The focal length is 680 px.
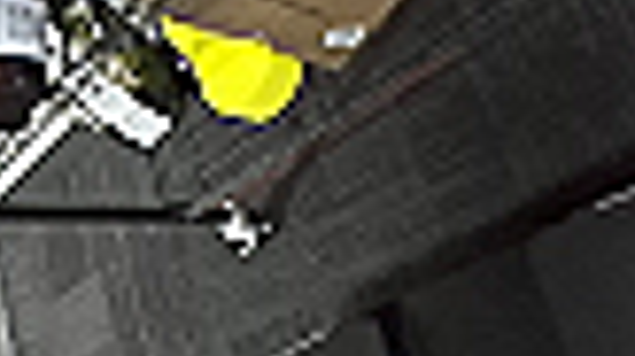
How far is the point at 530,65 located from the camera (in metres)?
0.967

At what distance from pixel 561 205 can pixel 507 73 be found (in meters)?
0.203

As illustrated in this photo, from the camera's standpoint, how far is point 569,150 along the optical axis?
926 mm

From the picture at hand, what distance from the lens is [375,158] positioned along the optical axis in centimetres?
111.4

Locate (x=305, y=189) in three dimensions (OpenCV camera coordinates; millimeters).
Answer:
(-22, 21, 1200)

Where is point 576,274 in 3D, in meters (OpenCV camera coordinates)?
(0.237, 0.089, 0.632)

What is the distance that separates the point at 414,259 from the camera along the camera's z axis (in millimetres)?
1056

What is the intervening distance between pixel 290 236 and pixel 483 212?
368 millimetres

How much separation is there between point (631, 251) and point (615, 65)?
376 mm

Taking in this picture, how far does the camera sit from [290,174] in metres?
1.224

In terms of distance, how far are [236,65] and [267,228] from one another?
17.66 inches

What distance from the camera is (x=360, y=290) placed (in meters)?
1.111

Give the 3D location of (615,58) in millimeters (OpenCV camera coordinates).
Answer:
(381, -153, 899)

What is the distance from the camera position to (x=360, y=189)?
1127mm

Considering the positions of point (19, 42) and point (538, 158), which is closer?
point (19, 42)

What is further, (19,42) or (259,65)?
(259,65)

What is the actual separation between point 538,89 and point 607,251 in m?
0.392

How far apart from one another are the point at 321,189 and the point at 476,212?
0.287m

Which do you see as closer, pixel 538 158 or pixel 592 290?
pixel 592 290

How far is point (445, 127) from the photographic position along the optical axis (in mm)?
1041

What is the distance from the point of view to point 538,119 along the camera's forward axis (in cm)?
95.5
